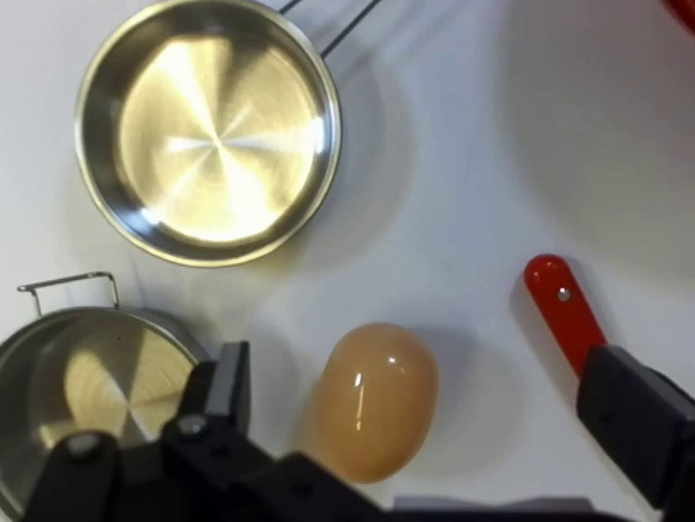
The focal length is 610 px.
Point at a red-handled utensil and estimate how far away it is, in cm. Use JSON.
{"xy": [552, 286], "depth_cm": 23.4}
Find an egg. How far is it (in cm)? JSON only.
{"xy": [373, 399], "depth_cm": 22.8}
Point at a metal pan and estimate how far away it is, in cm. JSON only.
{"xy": [208, 129], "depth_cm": 25.0}
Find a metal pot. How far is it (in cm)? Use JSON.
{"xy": [90, 368], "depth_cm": 27.2}
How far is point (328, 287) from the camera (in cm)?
26.1
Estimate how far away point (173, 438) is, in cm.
11.2
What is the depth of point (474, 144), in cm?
24.7
